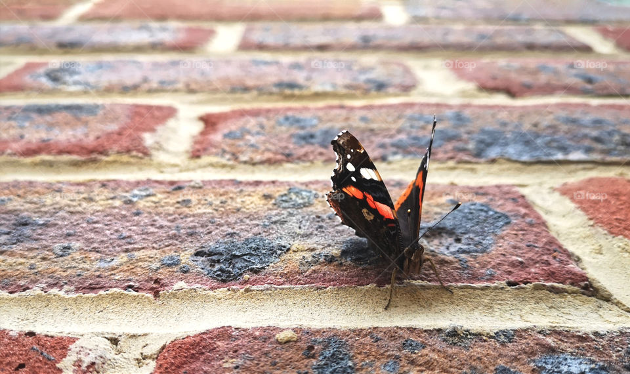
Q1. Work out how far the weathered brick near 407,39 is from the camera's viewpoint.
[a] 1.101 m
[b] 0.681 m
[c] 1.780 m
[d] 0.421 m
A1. [d]

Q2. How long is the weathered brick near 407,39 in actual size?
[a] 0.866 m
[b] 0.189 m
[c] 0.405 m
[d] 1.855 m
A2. [b]

